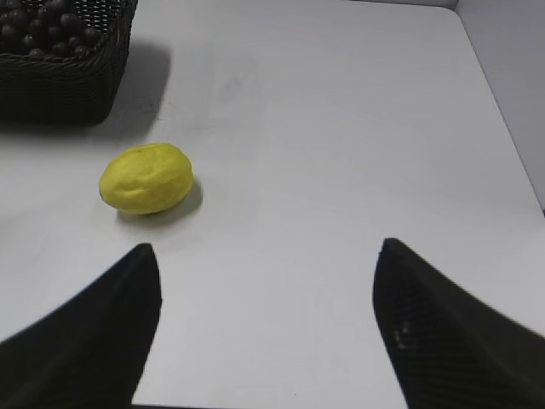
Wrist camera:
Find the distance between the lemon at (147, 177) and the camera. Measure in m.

0.359

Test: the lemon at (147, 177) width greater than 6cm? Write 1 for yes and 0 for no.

1

